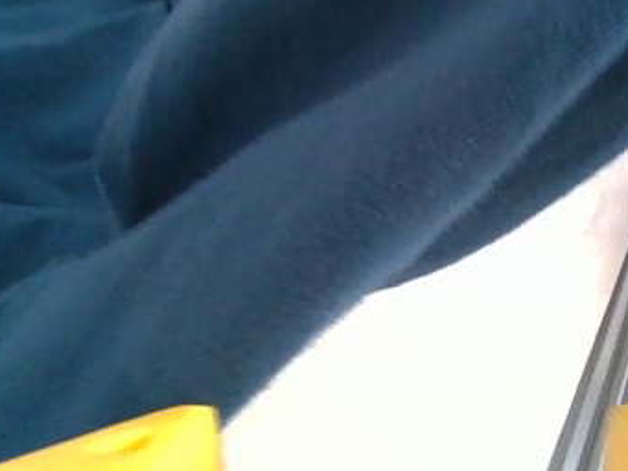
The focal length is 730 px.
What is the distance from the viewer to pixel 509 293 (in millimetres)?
429

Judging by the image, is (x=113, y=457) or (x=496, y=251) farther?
(x=496, y=251)

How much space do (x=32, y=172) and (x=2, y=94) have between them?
0.042 m

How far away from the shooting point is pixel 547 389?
402 mm

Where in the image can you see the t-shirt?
(474,6)

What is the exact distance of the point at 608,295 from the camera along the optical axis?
1.515 feet

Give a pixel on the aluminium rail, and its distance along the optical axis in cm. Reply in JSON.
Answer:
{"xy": [621, 352], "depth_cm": 43.9}

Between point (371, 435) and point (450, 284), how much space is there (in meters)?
0.107

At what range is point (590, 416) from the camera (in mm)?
403

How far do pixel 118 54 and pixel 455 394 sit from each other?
24.7 centimetres

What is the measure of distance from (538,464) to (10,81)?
32.2 cm

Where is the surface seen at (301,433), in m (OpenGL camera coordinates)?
(-0.005, -0.088, -0.337)

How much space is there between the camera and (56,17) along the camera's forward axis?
0.388 metres

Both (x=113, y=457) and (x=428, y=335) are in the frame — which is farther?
(x=428, y=335)

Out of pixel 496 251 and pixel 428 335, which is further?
pixel 496 251

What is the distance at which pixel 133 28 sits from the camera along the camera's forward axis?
39.4cm

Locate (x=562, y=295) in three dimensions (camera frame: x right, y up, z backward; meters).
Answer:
(0.157, -0.038, -0.446)

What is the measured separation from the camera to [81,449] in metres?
0.084

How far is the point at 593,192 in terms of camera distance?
51.5cm
